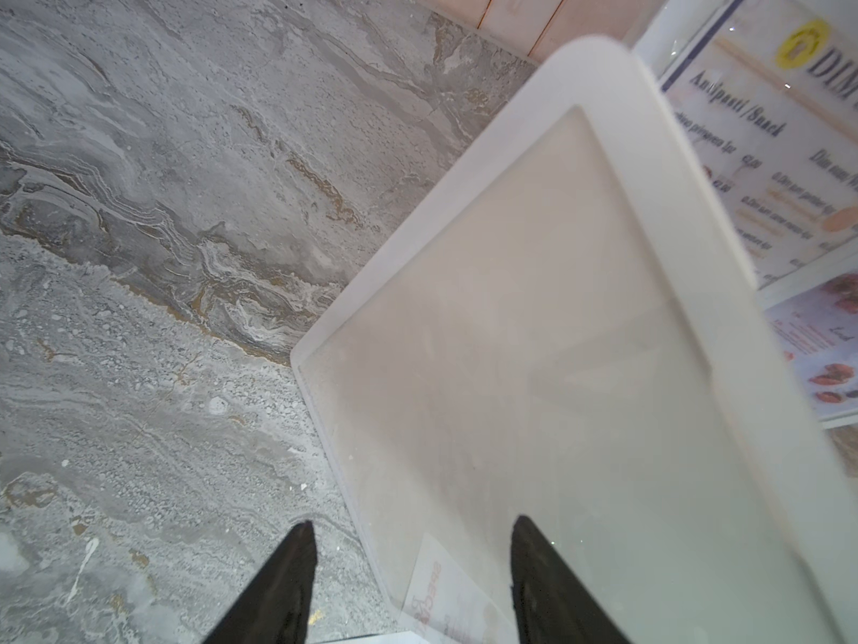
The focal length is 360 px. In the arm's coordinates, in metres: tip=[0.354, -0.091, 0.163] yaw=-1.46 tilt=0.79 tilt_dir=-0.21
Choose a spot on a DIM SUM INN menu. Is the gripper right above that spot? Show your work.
DIM SUM INN menu: at (809, 128)
Going straight down, the gripper lands at: (346, 480)
Error right in the image ≈ 0.148 m
Error up in the image ≈ 0.130 m
Image right, in the arm's axes = (cos(yaw), sin(yaw)) = (cos(-1.46), sin(-1.46)) = (0.111, -0.994)
Image up, in the arm's axes = (-sin(yaw), cos(yaw)) = (0.994, 0.111)
Move = error right * image right + error up * image up = 0.148 * (0.111, -0.994) + 0.130 * (0.994, 0.111) = (0.146, -0.133) m
Goal = tip + move = (0.354, -0.091) + (0.146, -0.133) = (0.500, -0.224) m
Distance to move = sqrt(0.146^2 + (-0.133)^2) = 0.197 m
Lined up (within 0.02 m)? 0.197 >= 0.02, so no
